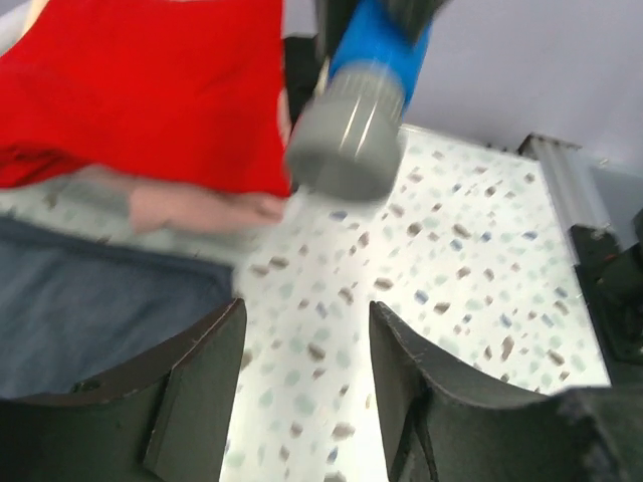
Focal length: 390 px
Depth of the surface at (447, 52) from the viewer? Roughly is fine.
58 cm

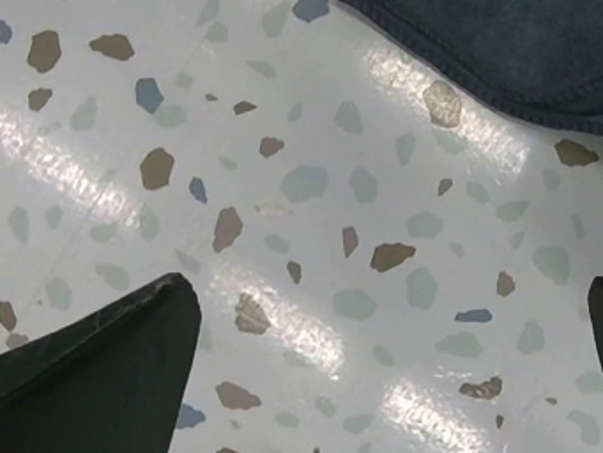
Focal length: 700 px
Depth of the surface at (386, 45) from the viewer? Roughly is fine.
30 cm

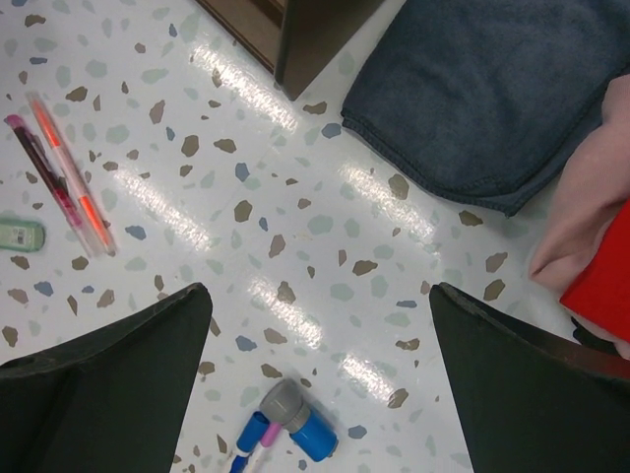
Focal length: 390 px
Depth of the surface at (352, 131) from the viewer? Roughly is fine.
31 cm

